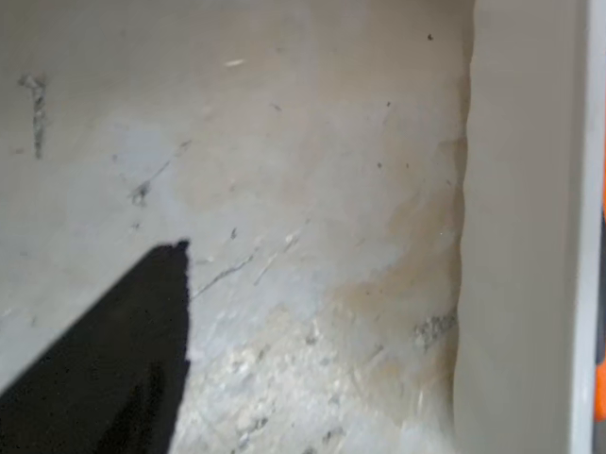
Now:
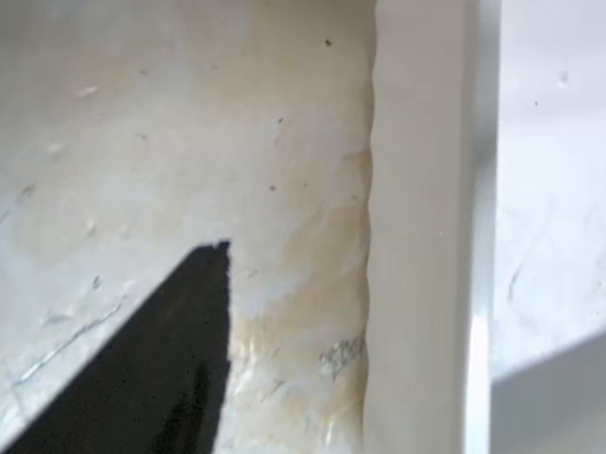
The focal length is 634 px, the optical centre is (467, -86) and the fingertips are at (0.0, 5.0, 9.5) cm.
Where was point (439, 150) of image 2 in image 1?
[545, 134]
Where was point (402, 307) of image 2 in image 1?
[501, 283]
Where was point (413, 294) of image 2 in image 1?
[515, 271]
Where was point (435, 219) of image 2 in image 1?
[541, 199]
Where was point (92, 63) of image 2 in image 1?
[239, 39]
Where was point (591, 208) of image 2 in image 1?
out of view
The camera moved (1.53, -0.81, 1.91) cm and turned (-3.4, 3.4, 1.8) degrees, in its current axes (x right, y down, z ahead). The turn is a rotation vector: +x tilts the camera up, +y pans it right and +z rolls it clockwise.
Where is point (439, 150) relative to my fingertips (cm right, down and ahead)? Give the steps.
In image 1: (545, 134)
Lens distortion: small
With the camera's turn undone = (545, 134) rotated by (3.4, -3.4, -1.8) degrees = (512, 90)
Disparity in x = 512 - 439 = 73 px
Pixels from centre = 512 - 467 = 45 px
Depth = (focal length * move right - pixels from centre * move ahead) / disparity = (634 * 1.53 - 45 * 1.91) / 73 = (970.02 - 85.95) / 73 = 884.07 / 73 = 12.1 cm
Right of the camera ~ -0.5 cm
Down from the camera ~ 4.2 cm
From the fingertips = (right, down, depth) - fingertips = (-0.5, 4.2, 12.1) - (0.0, 5.0, 9.5) = (-0.5, -0.8, 2.6) cm
Would closing now pinch that exact spot? no
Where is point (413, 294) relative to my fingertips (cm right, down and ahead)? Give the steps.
In image 1: (515, 271)
Lens distortion: small
With the camera's turn undone = (515, 271) rotated by (3.4, -3.4, -1.8) degrees = (487, 221)
Disparity in x = 487 - 413 = 74 px
Pixels from centre = 487 - 467 = 20 px
Depth = (focal length * move right - pixels from centre * move ahead) / disparity = (634 * 1.53 - 20 * 1.91) / 74 = (970.02 - 38.2) / 74 = 931.82 / 74 = 12.6 cm
Right of the camera ~ -1.1 cm
Down from the camera ~ 7.1 cm
From the fingertips = (right, down, depth) - fingertips = (-1.1, 7.1, 12.6) - (0.0, 5.0, 9.5) = (-1.1, 2.1, 3.1) cm
Would closing now pinch that exact spot? no
